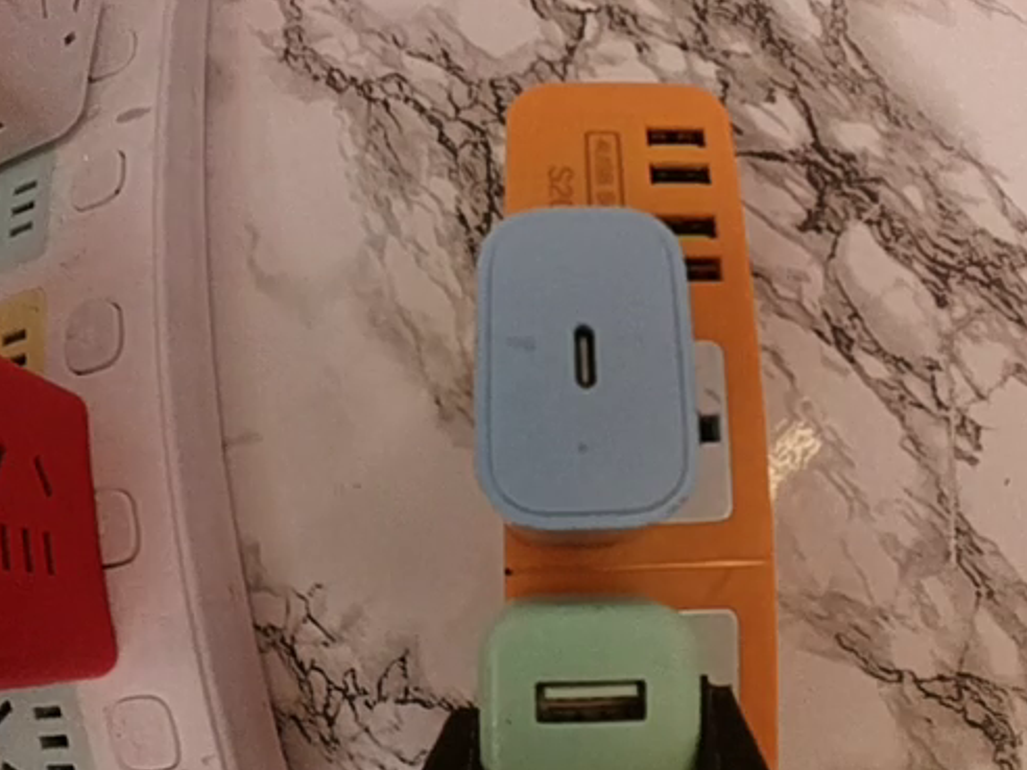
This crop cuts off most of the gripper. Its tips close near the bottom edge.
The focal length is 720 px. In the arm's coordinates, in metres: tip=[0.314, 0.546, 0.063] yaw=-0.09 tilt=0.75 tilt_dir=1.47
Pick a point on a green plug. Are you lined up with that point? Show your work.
Green plug: at (589, 725)
Spot straight below the gripper: (569, 739)
Offset right in the image ≈ 0.002 m
Offset up in the image ≈ 0.006 m
Image right, in the arm's axes = (cos(yaw), sin(yaw)) = (cos(-0.09), sin(-0.09)) = (0.996, -0.090)
Image up, in the arm's axes = (-sin(yaw), cos(yaw)) = (0.090, 0.996)
Move = offset right × image right + offset up × image up = 0.002 × (0.996, -0.090) + 0.006 × (0.090, 0.996) = (0.003, 0.006) m
Goal = tip + move = (0.314, 0.546) + (0.003, 0.006) = (0.317, 0.552) m
Distance to move = √(0.003² + 0.006²) = 0.007 m
Lined up (within 0.02 m)? 0.007 < 0.02, so yes
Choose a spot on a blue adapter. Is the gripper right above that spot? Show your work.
Blue adapter: at (583, 370)
Spot straight below the gripper: (569, 739)
Offset right in the image ≈ 0.002 m
Offset up in the image ≈ 0.048 m
Image right, in the arm's axes = (cos(yaw), sin(yaw)) = (cos(-0.09), sin(-0.09)) = (0.996, -0.090)
Image up, in the arm's axes = (-sin(yaw), cos(yaw)) = (0.090, 0.996)
Move = offset right × image right + offset up × image up = 0.002 × (0.996, -0.090) + 0.048 × (0.090, 0.996) = (0.006, 0.048) m
Goal = tip + move = (0.314, 0.546) + (0.006, 0.048) = (0.320, 0.594) m
Distance to move = √(0.006² + 0.048²) = 0.048 m
Lined up (within 0.02 m)? 0.048 ≥ 0.02, so no
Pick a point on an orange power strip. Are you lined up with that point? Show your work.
Orange power strip: at (621, 151)
Spot straight below the gripper: (569, 739)
Offset right in the image ≈ 0.013 m
Offset up in the image ≈ 0.110 m
Image right, in the arm's axes = (cos(yaw), sin(yaw)) = (cos(-0.09), sin(-0.09)) = (0.996, -0.090)
Image up, in the arm's axes = (-sin(yaw), cos(yaw)) = (0.090, 0.996)
Move = offset right × image right + offset up × image up = 0.013 × (0.996, -0.090) + 0.110 × (0.090, 0.996) = (0.023, 0.108) m
Goal = tip + move = (0.314, 0.546) + (0.023, 0.108) = (0.337, 0.654) m
Distance to move = √(0.023² + 0.108²) = 0.110 m
Lined up (within 0.02 m)? 0.110 ≥ 0.02, so no
